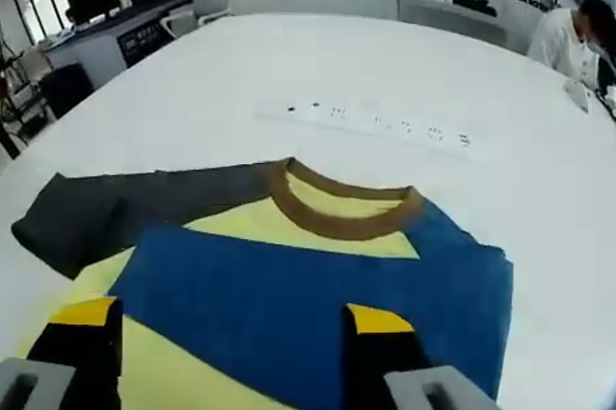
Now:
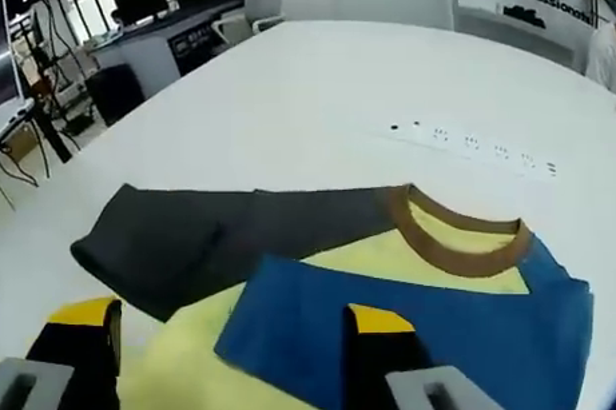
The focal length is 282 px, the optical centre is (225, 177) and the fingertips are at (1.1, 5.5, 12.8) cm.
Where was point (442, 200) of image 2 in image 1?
[326, 173]
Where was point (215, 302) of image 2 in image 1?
[111, 262]
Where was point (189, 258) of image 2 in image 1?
[97, 230]
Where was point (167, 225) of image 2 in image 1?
[85, 204]
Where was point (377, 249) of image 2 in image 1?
[252, 215]
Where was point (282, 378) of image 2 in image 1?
[167, 329]
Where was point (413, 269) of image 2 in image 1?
[286, 232]
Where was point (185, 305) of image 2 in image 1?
[87, 265]
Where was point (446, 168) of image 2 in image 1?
[345, 145]
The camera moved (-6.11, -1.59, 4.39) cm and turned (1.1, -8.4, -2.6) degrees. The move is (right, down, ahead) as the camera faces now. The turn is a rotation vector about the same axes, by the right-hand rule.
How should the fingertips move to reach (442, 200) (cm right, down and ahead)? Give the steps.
Match in image 1: (326, 173)
Lens distortion: too large to triangulate
Estimated depth: about 19.6 cm
Right of the camera: about 19.4 cm
Down from the camera: about 2.1 cm
Offset = (right, down, depth) - fingertips = (19.4, 2.1, 19.6) - (1.1, 5.5, 12.8) = (18.3, -3.4, 6.8) cm
Is that point where the fingertips would close? no
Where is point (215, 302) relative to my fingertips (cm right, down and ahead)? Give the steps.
Match in image 1: (111, 262)
Lens distortion: too large to triangulate
Estimated depth: about 19.4 cm
Right of the camera: about -0.7 cm
Down from the camera: about 9.2 cm
Offset = (right, down, depth) - fingertips = (-0.7, 9.2, 19.4) - (1.1, 5.5, 12.8) = (-1.8, 3.7, 6.6) cm
Is that point where the fingertips would close? no
